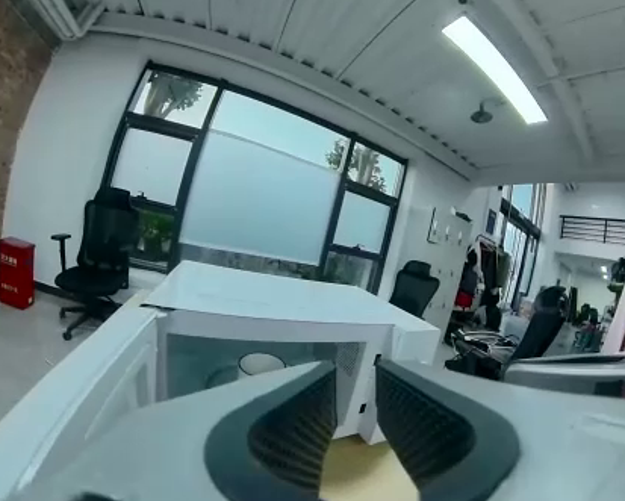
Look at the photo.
1. Depth-wise, the surface at <338, 182> or the white cup near <261, 364>: which comes first?
the white cup near <261, 364>
2. Please report how much more distance separates the camera from the surface at <211, 209> than from the surface at <280, 323>. [feet]
6.1ft
3. In this picture, how far from the camera is the surface at <321, 241>? [feet]
8.3ft
4. Estimate the camera's range to the surface at <462, 147>. [feet]
8.1ft
5. How far off is the surface at <460, 173> from whoever took this picture? [feet]
9.0ft
6. how about the surface at <292, 212>, is it farther than 20ft from the camera
Reply YES or NO.
NO
